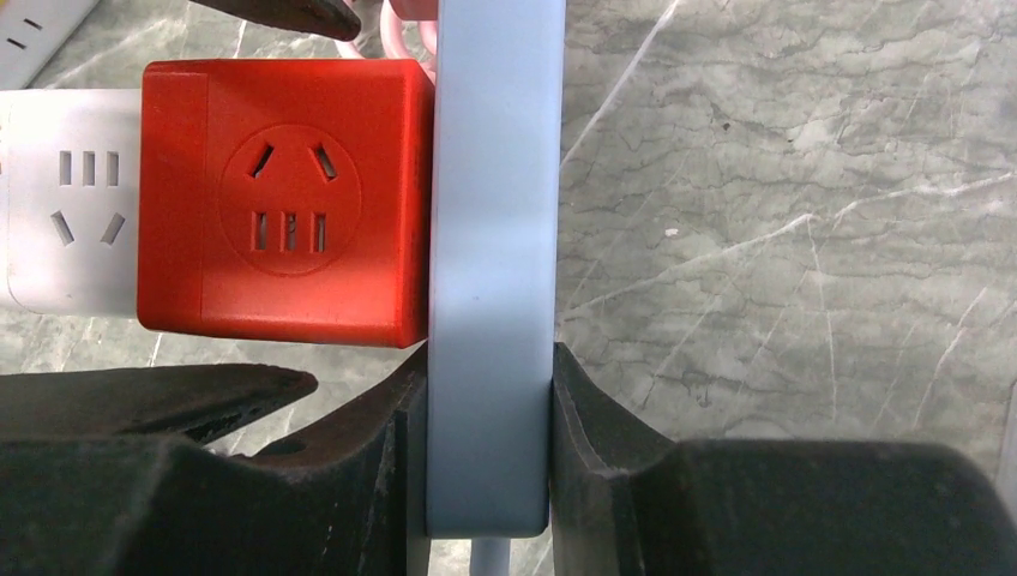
If the camera had to face away from the white socket block at x=68, y=129, which way would it rotate, right or left? -> Right.
If the white socket block at x=68, y=129 got shoved away from the red cube socket at x=287, y=141, would it move to the right from the camera's view? -> No.
After a quarter turn to the right, which edge would the red cube socket at x=287, y=141 be closer to, the bottom or top? -> Top.
